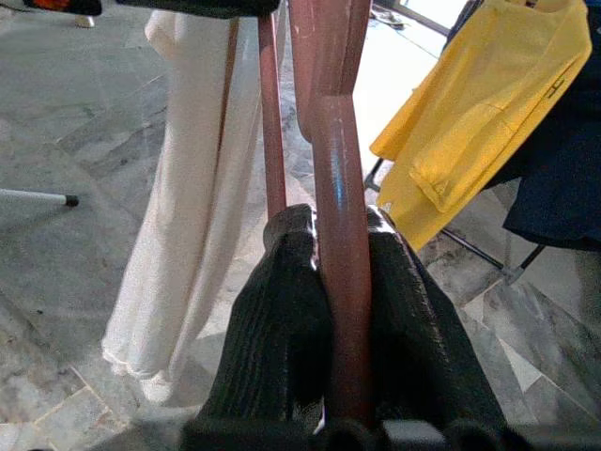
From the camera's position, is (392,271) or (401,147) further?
(401,147)

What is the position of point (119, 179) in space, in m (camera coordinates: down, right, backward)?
(-0.112, -0.486, -1.009)

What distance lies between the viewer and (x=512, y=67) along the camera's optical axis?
21.86 inches

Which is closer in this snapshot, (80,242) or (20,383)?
(20,383)

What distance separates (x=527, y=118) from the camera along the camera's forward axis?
1.667 ft

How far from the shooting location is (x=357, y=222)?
0.066m

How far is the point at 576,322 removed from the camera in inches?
44.05

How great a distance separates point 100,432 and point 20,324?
0.887 ft

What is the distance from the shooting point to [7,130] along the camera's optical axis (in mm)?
1011

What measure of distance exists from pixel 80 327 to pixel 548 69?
911 millimetres

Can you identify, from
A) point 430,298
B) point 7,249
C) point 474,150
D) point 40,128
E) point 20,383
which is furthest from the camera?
point 40,128

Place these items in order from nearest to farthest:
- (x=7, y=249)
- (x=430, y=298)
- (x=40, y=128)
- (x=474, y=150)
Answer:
(x=430, y=298), (x=474, y=150), (x=7, y=249), (x=40, y=128)

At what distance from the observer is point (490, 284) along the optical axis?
44.55 inches

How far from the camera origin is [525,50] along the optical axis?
0.542 meters

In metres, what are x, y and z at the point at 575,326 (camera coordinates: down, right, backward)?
(0.310, 0.812, -1.109)

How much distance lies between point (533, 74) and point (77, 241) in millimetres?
942

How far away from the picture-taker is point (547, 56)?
49.7 centimetres

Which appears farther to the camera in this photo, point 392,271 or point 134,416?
point 134,416

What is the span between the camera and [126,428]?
668mm

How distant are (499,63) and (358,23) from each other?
63.7 cm

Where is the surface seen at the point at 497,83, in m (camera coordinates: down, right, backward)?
(-0.211, 0.300, -0.572)

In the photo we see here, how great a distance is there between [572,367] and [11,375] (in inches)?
51.10

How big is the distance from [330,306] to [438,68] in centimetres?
83.6
